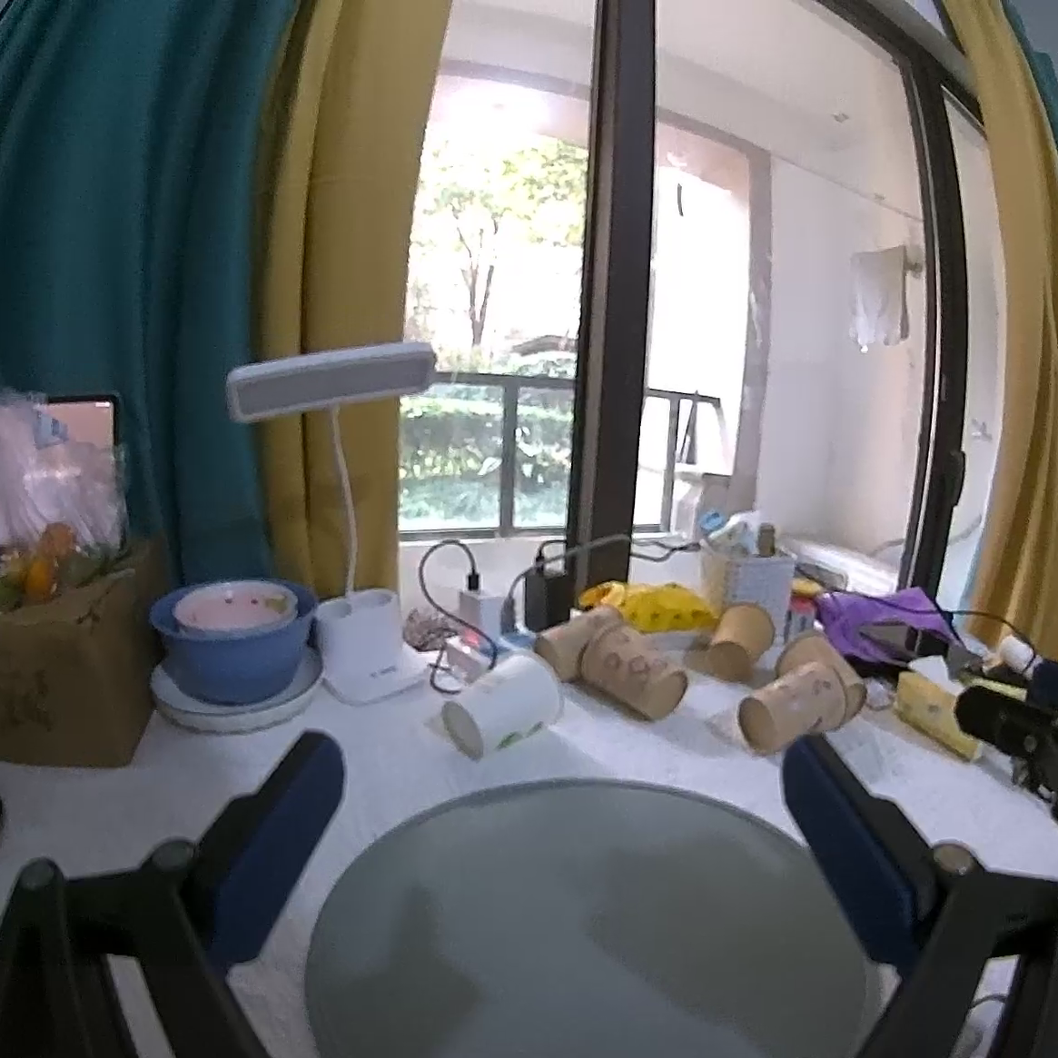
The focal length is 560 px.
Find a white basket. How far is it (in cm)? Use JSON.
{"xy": [732, 579], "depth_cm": 63.1}
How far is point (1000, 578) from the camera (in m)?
1.034
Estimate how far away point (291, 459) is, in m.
0.474
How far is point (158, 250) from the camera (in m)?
0.372
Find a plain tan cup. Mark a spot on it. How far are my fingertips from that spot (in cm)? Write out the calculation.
Where the fingertips would meet: pixel (560, 732), depth ≈ 13.1 cm
Plain tan cup: pixel (620, 661), depth ≈ 51.5 cm
Forward = object depth - fingertip depth = 51.5 - 13.1 = 38.4 cm
Right of the fingertips ≈ 5.6 cm
Down from the fingertips ≈ 3.4 cm
Straight-line distance = √(forward² + right² + down²) = √(38.4² + 5.6² + 3.4²) = 39.0 cm
